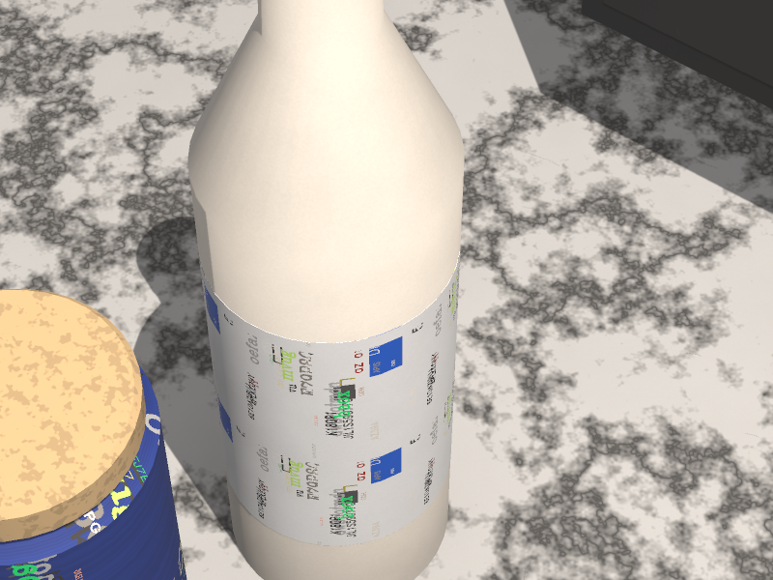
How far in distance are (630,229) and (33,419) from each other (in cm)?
29.7

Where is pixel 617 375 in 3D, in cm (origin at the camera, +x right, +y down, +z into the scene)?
(8.5, 3.2, 71.3)

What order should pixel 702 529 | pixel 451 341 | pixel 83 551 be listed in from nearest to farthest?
pixel 83 551 < pixel 451 341 < pixel 702 529

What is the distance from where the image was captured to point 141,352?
71.9cm

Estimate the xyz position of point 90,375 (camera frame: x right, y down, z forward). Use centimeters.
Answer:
(-8.4, 2.4, 54.8)

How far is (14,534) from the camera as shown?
528mm

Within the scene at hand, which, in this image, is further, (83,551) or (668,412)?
(668,412)

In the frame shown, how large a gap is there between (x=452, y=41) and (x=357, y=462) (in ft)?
0.94

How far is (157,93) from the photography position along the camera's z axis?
801 millimetres

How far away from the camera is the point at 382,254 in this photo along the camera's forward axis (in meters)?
0.51

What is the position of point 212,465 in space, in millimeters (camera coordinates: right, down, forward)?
(-62, 63, 689)

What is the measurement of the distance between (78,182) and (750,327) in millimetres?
270

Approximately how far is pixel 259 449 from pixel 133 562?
5.3 cm

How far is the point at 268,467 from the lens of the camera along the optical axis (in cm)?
59.6

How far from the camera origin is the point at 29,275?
742 mm

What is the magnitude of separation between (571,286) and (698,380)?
2.45 inches

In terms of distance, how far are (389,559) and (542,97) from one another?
242mm

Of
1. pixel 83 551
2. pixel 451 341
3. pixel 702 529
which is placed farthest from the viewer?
pixel 702 529

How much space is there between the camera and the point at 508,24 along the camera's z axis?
2.708 ft

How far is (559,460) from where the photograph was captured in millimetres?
690

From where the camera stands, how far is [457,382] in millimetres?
711

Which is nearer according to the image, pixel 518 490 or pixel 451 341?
pixel 451 341

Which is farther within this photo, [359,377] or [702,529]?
[702,529]
